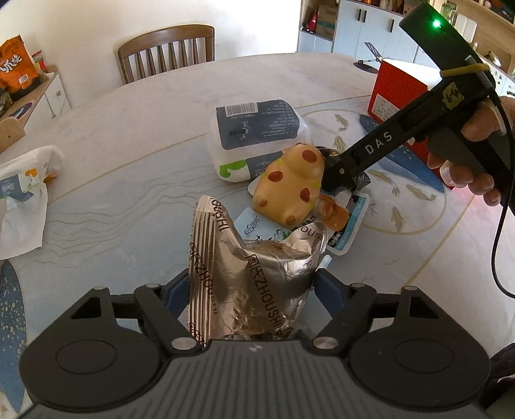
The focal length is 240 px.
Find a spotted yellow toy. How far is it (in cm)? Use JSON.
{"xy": [290, 182], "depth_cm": 18.0}
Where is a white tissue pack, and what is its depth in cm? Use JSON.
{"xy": [257, 135], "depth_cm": 23.6}
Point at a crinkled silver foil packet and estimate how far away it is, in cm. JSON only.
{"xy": [254, 274], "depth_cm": 11.9}
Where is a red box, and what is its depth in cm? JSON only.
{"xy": [399, 93], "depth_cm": 29.0}
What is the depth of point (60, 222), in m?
0.22
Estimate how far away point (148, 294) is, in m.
0.09
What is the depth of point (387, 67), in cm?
28.5
